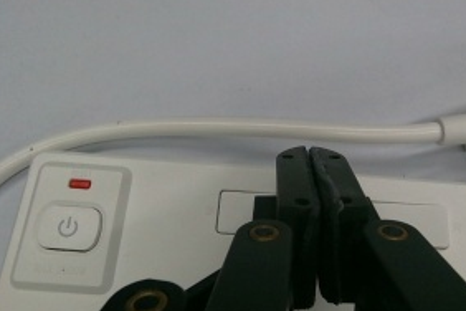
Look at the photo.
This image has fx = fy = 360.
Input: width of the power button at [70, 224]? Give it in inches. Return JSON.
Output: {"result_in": 0.7}
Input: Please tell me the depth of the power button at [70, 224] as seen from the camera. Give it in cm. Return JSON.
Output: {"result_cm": 10.8}
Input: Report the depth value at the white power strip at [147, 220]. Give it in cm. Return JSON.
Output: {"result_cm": 11.1}
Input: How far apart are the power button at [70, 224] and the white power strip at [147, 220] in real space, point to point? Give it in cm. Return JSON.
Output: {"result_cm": 2.3}
